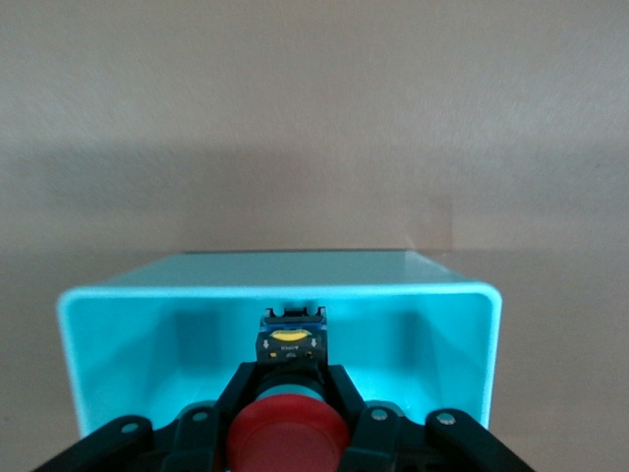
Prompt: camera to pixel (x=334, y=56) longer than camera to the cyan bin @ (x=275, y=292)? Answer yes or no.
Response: yes

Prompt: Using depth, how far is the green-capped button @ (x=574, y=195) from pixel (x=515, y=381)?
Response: no green-capped button in this image

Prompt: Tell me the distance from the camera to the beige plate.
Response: not found

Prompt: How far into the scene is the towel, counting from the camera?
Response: not in view

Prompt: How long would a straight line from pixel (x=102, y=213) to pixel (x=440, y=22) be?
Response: 18.3 cm

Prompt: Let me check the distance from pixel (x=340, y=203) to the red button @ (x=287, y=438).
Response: 11.5 cm

